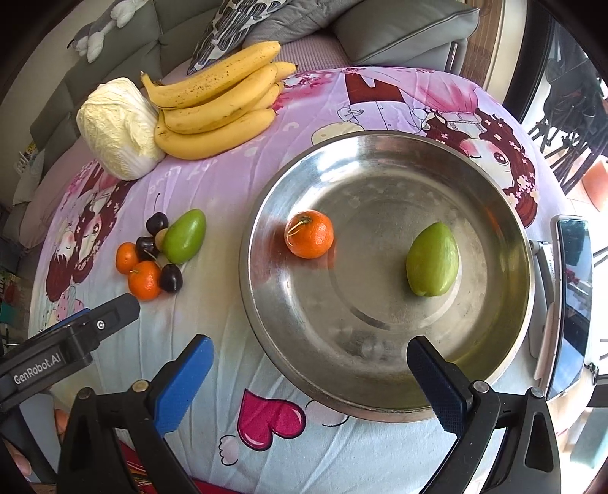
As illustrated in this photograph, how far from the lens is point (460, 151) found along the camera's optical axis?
0.643 feet

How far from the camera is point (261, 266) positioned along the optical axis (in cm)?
17.2

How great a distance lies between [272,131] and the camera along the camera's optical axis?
26.0 cm

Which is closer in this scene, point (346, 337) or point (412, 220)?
point (346, 337)

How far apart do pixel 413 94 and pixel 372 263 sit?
0.281m

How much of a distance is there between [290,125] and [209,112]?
104 mm

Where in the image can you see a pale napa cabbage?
(118, 127)

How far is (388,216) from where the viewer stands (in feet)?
0.636

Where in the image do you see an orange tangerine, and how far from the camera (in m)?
(310,234), 0.166 m

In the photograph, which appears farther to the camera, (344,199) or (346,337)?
(344,199)

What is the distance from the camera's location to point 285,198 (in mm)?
191

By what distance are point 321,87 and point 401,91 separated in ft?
0.404

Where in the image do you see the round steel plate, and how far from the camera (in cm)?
(505, 213), 14.7 cm

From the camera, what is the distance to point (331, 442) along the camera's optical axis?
135 mm

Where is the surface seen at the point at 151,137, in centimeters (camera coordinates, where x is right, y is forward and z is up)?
(-21.9, 23.2, 18.2)

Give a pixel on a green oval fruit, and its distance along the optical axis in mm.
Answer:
[431, 264], 142 mm

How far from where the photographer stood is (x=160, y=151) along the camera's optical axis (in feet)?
0.883

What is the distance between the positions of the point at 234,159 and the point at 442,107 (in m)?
0.295

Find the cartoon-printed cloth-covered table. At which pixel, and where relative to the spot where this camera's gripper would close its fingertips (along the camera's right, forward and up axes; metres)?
(213, 213), offset (-0.099, 0.094, 0.093)

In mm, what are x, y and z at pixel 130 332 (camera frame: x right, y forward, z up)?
(-194, 194, -71)

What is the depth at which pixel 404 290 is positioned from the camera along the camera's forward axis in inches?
6.75
